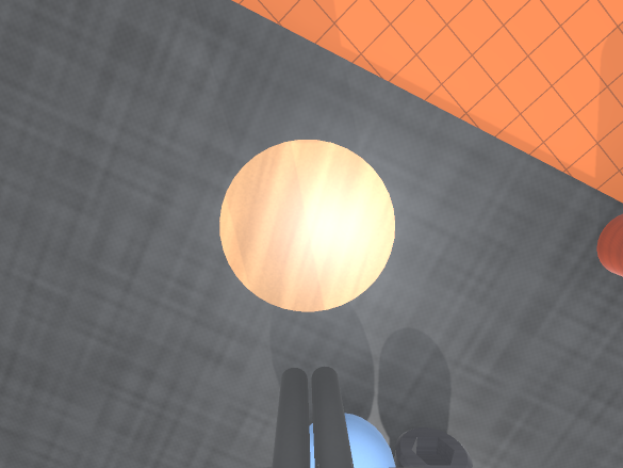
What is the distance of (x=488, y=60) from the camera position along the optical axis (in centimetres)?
14.5

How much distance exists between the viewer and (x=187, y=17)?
0.139 m

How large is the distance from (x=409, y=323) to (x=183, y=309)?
0.099 metres

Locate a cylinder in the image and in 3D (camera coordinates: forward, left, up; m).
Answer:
(307,225), at (0.101, 0.001, 0.002)

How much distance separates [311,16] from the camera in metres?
0.141

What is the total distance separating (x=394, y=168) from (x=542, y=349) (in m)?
0.104

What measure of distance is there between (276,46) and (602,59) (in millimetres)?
124

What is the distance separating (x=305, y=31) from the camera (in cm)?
14.3

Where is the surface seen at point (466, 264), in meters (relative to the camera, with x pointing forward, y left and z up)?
(0.159, -0.065, -0.013)

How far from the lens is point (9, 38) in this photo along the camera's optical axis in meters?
0.140

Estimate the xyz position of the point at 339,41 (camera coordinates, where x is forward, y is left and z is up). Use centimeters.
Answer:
(14.3, -1.0, 7.4)

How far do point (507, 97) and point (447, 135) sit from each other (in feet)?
0.090

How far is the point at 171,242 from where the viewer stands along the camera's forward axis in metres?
0.157

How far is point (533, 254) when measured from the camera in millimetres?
158

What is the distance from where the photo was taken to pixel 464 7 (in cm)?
14.1
